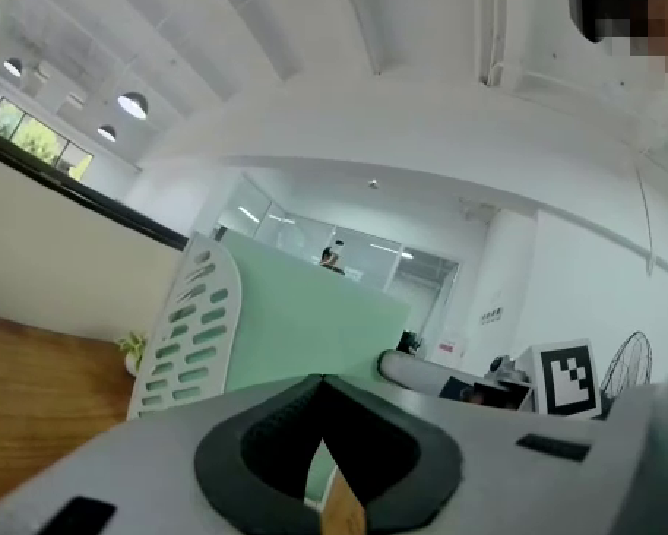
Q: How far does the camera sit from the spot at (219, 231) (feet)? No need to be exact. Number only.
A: 7
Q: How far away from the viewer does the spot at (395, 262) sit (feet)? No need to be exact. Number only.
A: 11
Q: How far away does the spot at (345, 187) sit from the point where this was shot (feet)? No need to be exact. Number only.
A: 13
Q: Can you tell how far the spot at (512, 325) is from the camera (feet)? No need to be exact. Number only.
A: 4
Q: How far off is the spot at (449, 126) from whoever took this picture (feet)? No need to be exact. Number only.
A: 5
